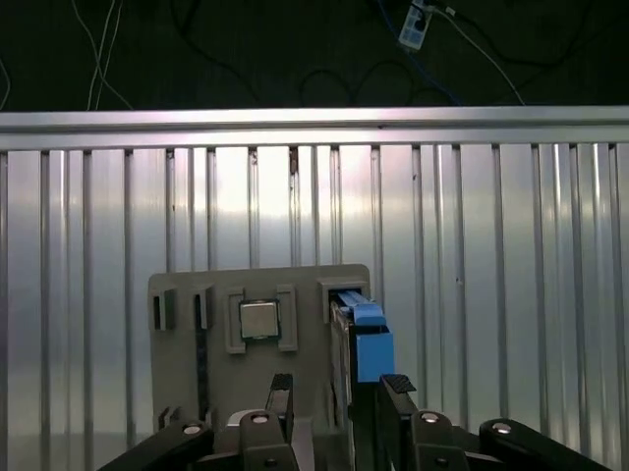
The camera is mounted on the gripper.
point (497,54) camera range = 1.233 meters.
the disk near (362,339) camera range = 0.214 meters.
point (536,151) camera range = 0.388 meters.
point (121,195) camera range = 0.373 meters.
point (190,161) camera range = 0.378 meters.
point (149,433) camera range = 0.364 meters.
